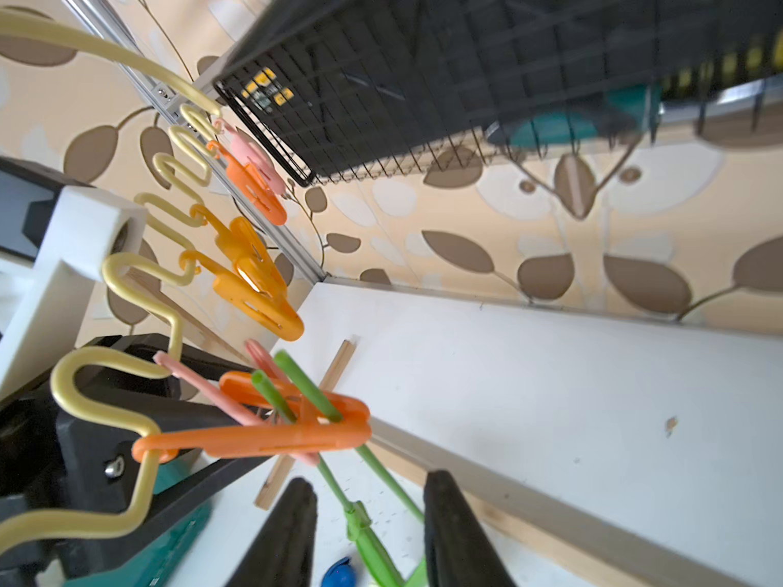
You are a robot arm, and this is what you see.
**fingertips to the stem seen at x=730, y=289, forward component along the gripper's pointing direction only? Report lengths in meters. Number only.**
0.22

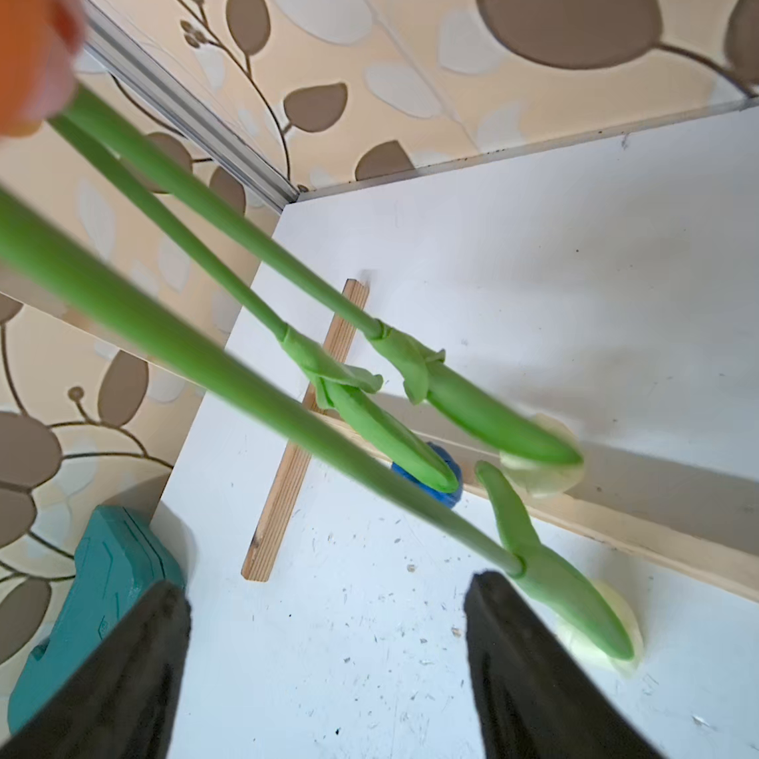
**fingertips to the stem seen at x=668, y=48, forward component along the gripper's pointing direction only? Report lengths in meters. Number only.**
0.25

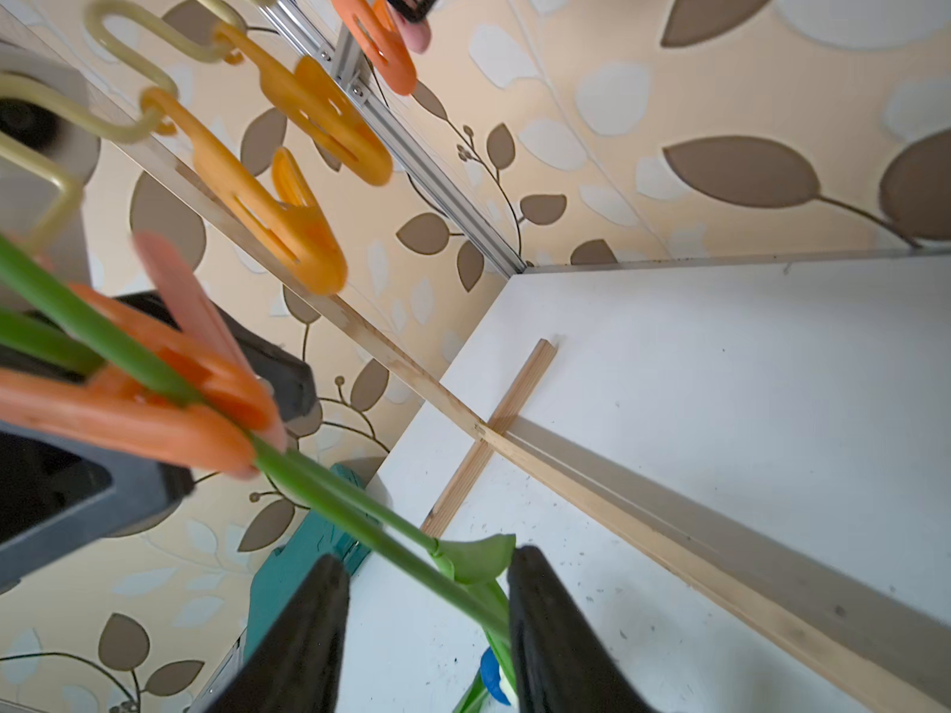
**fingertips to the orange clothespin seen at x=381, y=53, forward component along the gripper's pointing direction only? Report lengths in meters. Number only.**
0.17

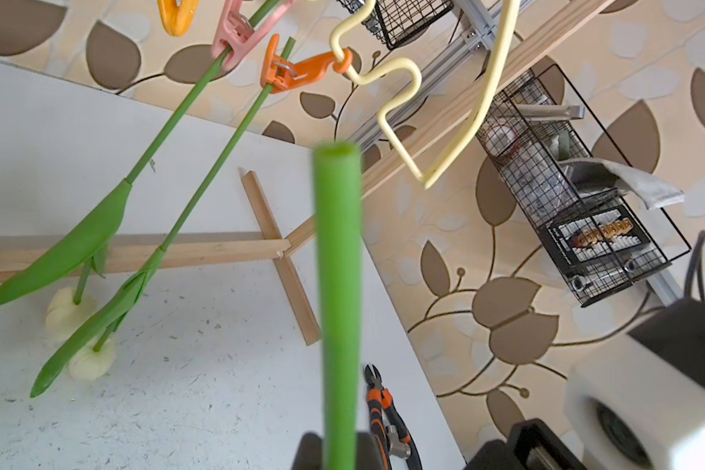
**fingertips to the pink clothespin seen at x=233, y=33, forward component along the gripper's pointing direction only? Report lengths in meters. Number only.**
0.18

